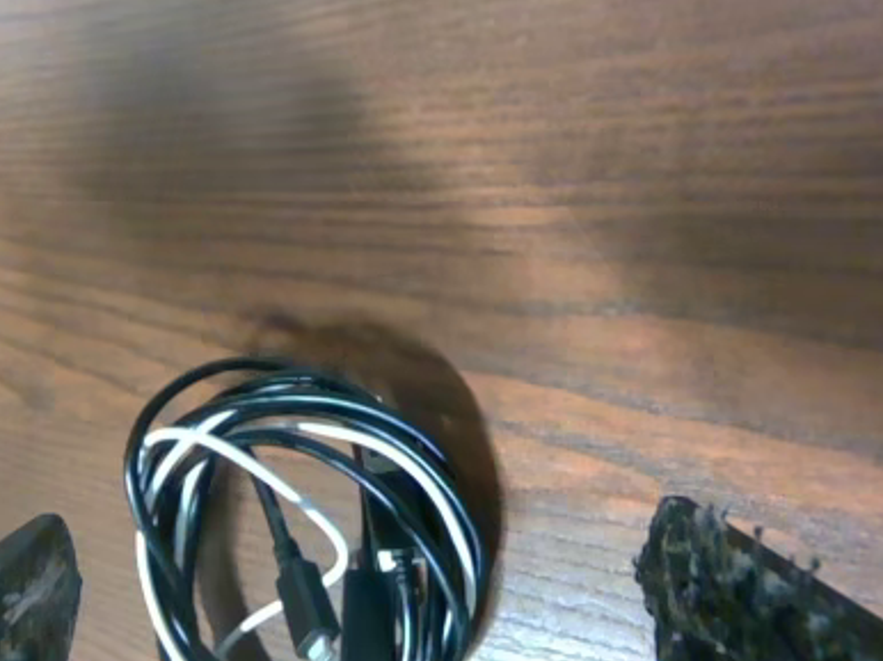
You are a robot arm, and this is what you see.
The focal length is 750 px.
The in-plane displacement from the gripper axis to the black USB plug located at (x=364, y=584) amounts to 0.6 cm to the right and 8.0 cm down.
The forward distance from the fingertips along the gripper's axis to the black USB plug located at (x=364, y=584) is 8.2 cm.
